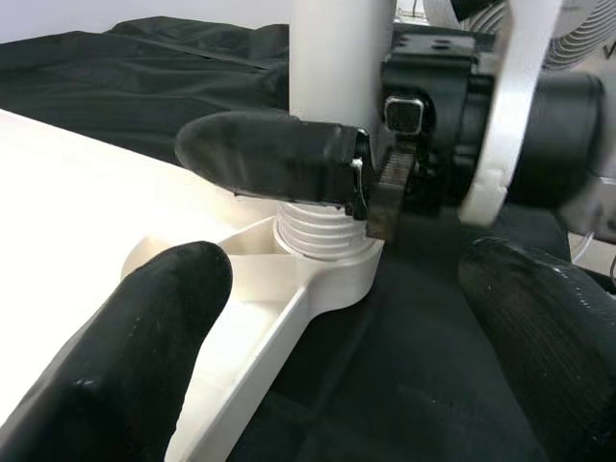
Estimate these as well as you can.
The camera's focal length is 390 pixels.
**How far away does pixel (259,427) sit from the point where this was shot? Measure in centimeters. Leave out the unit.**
16.4

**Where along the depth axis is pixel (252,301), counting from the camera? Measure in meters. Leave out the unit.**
0.203

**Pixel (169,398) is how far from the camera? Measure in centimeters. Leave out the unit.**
6.7

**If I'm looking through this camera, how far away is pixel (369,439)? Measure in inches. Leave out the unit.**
6.5

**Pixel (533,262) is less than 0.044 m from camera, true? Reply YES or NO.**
NO

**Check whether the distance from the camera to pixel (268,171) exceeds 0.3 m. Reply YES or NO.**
NO

